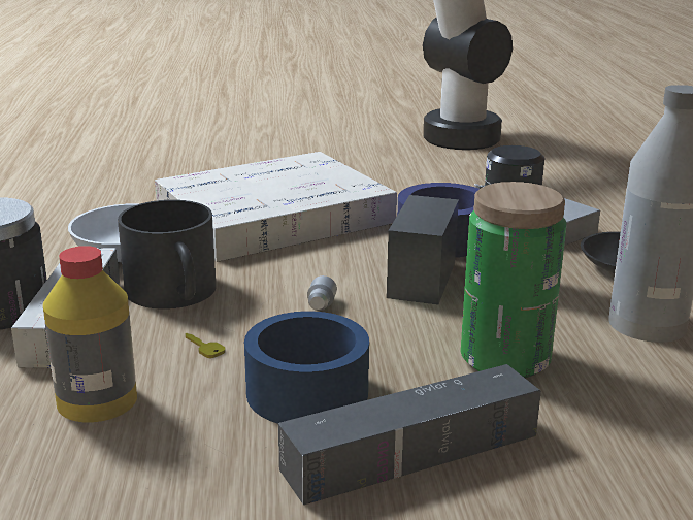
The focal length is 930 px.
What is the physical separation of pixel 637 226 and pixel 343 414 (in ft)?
1.049

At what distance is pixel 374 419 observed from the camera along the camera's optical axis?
63.0 centimetres

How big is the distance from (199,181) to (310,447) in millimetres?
550

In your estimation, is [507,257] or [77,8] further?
[77,8]

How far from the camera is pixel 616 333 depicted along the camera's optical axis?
83.1 cm

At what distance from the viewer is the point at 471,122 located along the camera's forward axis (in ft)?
4.380

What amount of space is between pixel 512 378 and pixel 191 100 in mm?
1045

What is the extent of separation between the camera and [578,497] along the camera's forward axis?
62.1 centimetres

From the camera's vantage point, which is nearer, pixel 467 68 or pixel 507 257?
pixel 507 257

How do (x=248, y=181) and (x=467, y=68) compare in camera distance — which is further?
(x=467, y=68)

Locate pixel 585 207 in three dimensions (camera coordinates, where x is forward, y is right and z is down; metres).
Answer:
(1.040, 0.265, -0.058)

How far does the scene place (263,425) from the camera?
0.692m

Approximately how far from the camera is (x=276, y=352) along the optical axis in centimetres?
75.1

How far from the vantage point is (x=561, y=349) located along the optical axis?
0.804 metres

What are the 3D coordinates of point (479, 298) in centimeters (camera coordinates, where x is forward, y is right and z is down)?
(73.7, 10.5, 3.1)

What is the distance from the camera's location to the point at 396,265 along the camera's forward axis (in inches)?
34.41

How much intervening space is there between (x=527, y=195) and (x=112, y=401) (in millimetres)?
355
